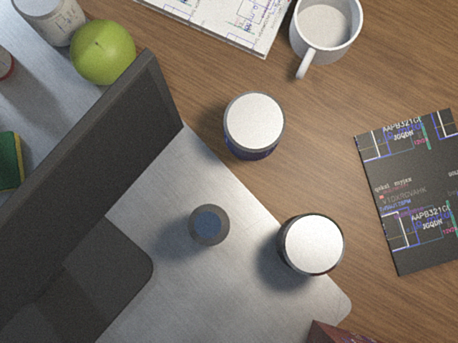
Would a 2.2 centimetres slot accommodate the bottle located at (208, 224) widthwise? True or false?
false
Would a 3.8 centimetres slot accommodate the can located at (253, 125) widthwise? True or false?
false
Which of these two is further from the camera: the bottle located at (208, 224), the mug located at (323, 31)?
the mug
